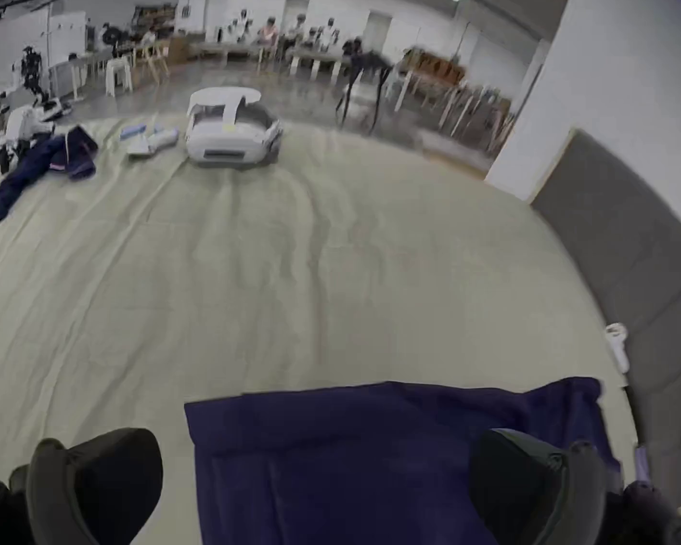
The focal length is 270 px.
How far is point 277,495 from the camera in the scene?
164 millimetres

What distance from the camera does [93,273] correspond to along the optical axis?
0.24 m

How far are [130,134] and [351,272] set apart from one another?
66.8cm

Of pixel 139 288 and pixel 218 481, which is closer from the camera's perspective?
pixel 218 481

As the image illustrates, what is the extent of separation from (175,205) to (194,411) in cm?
30.7

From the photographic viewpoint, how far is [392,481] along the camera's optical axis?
0.19 metres

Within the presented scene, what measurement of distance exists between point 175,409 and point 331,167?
0.52m

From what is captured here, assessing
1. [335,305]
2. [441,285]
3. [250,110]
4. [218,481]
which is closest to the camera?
[218,481]

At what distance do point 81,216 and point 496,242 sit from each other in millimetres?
806

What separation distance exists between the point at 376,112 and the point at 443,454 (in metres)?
3.02

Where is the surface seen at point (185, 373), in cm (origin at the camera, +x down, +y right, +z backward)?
(9.1, -14.3, -21.3)

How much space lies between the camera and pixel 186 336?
0.24 m

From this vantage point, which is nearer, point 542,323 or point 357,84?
point 542,323

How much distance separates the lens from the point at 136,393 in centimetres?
18.4

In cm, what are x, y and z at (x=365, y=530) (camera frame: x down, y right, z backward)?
(21.1, 2.7, -15.8)

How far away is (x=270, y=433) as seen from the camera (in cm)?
19.5

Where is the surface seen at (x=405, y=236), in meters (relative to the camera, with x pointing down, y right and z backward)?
(-0.062, 0.110, -0.454)

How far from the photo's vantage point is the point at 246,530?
0.14 metres

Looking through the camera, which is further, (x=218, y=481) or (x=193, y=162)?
(x=193, y=162)

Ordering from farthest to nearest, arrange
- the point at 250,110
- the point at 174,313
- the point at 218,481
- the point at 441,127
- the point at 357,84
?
1. the point at 441,127
2. the point at 357,84
3. the point at 250,110
4. the point at 174,313
5. the point at 218,481

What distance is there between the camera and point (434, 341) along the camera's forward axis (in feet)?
1.06

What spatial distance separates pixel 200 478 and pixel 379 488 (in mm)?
154

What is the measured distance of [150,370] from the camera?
0.663ft
